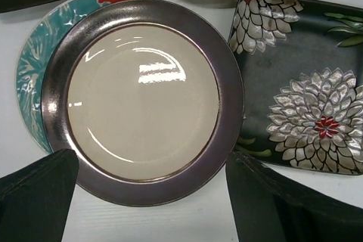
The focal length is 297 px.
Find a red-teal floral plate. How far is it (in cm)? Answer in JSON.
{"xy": [35, 61], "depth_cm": 34.4}
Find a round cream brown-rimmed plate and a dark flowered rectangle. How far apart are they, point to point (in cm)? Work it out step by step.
Round cream brown-rimmed plate: at (141, 99), depth ≈ 33.9 cm
Dark flowered rectangle: at (312, 87), depth ≈ 35.7 cm
Difference in the image plane ≈ 20.7 cm
Depth difference = 35.7 − 33.9 = 1.8 cm
Total distance = √(difference in the image plane² + depth difference²) = √(20.7² + 1.8²) = 20.8 cm
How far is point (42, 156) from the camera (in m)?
0.37
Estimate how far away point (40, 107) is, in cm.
32.9
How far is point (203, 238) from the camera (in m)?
0.38
